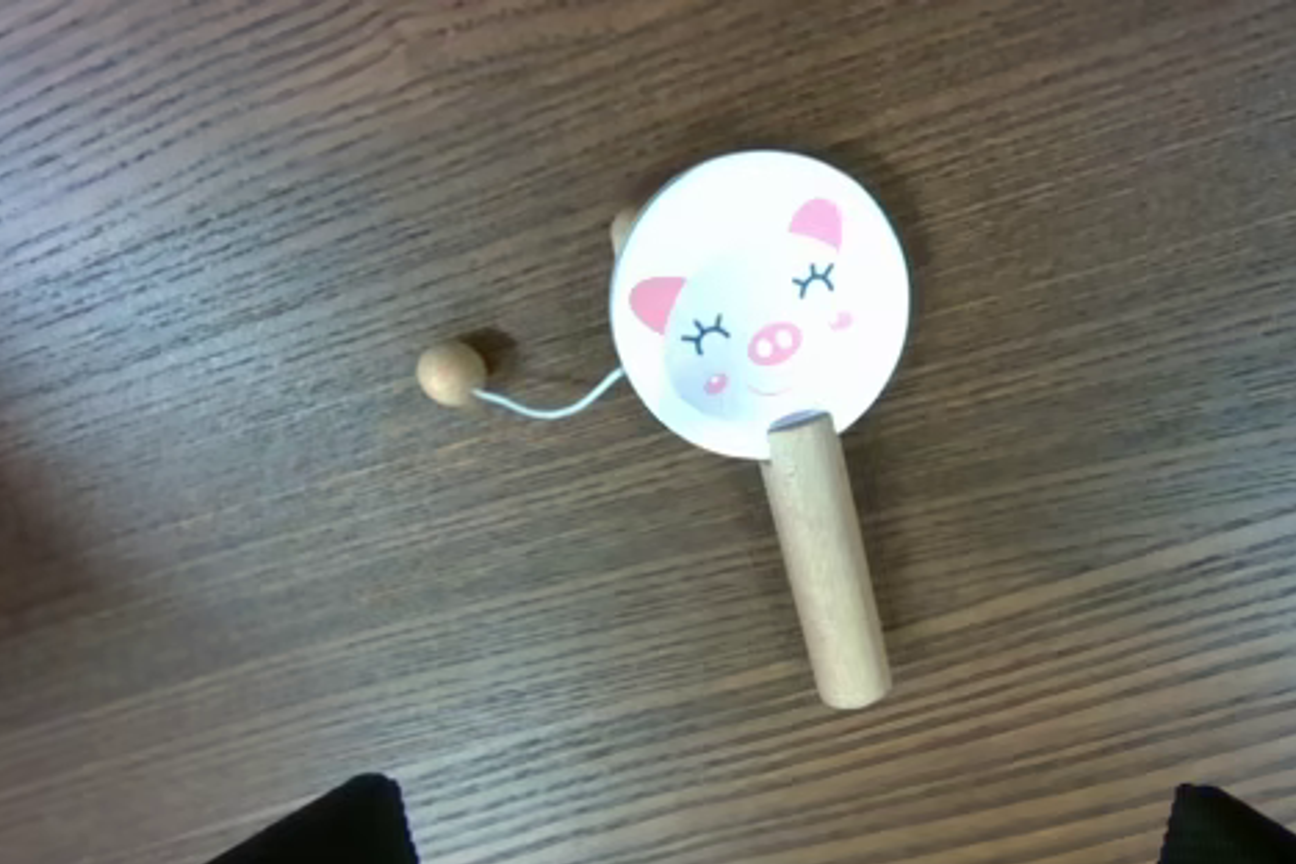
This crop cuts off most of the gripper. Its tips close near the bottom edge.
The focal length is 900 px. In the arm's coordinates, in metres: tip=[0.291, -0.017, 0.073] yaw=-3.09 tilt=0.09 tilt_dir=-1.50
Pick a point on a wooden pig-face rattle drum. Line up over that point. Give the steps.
Wooden pig-face rattle drum: at (757, 303)
Going straight down, the gripper lands at: (786, 554)
Gap right in the picture: about -0.005 m
Gap up in the picture: about 0.044 m
Picture right, in the arm's axes = (cos(yaw), sin(yaw)) = (cos(-3.09), sin(-3.09)) = (-0.999, -0.052)
Picture up, in the arm's axes = (-sin(yaw), cos(yaw)) = (0.052, -0.999)
Move = gap right * picture right + gap up * picture up = -0.005 * (-0.999, -0.052) + 0.044 * (0.052, -0.999) = (0.007, -0.044) m
New position = tip + move = (0.291, -0.017) + (0.007, -0.044) = (0.298, -0.061) m
Distance to move = sqrt(0.007^2 + (-0.044)^2) = 0.045 m
Lined up to begin with (within 0.02 m)? 0.045 >= 0.02, so no
